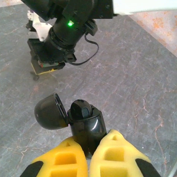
Operator: Give me the range from the camera to the small dark earbud at (36, 77). I need it in meters.
Robot: 0.386 metres.
Operator: How far does the camera sit from the surface at (90, 14)? I need it in meters.
Robot: 0.204 metres.
Operator: Is the black charging case at (86, 127) farther from the camera than the surface at (124, 36)? Write 1 for yes and 0 for no.
Robot: 0
Operator: Kindly provide the distance between the surface at (169, 86) and the surface at (52, 108). I need it in meters.
Robot: 0.520 metres.
